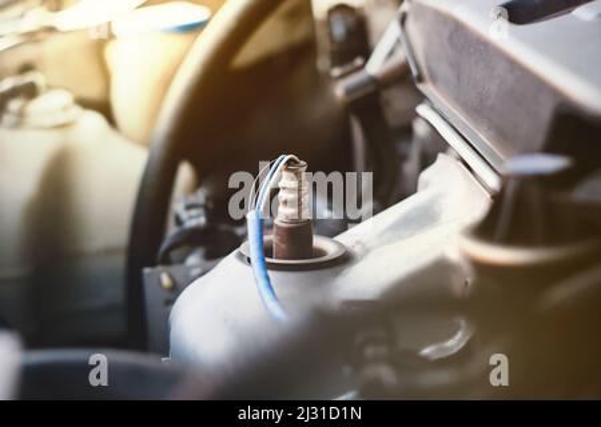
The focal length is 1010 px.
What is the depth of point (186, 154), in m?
0.851
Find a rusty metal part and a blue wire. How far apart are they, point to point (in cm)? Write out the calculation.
Rusty metal part: at (315, 262), depth ≈ 66.3 cm
Blue wire: at (259, 250), depth ≈ 66.0 cm
Offset across the image ≈ 3.8 cm
Depth offset = 66.3 - 66.0 = 0.3 cm
Distance = sqrt(offset across the image^2 + depth offset^2) = sqrt(3.8^2 + 0.3^2) = 3.8 cm
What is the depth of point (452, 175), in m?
0.718
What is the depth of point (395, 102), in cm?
82.8
